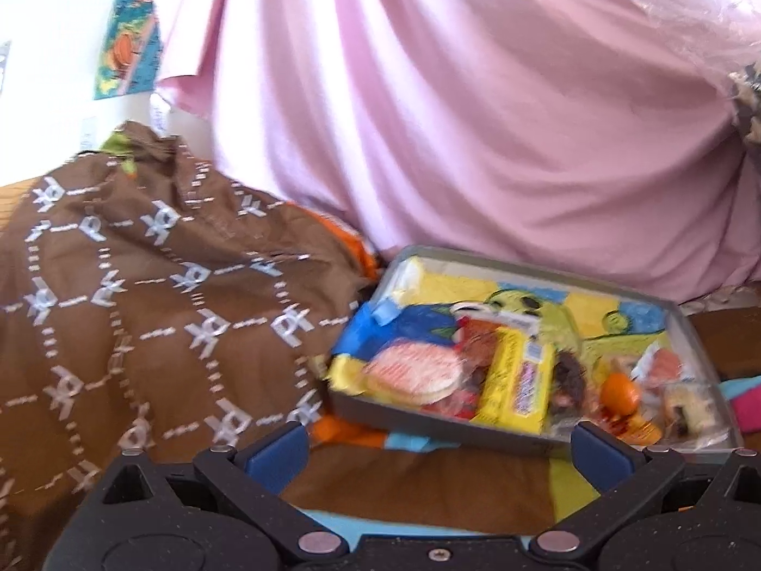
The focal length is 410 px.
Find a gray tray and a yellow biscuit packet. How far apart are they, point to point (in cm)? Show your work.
Gray tray: pixel (360, 410), depth ~ 30.1 cm
Yellow biscuit packet: pixel (515, 395), depth ~ 31.0 cm
Difference in the image plane ~ 11.9 cm
Depth difference = 31.0 - 30.1 = 0.9 cm
Straight-line distance = sqrt(difference in the image plane**2 + depth difference**2) = sqrt(11.9**2 + 0.9**2) = 11.9 cm
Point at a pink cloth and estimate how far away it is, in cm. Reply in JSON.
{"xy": [490, 103], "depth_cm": 44.6}
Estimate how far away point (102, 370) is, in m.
0.22
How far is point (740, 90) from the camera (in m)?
0.32
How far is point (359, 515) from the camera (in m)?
0.25
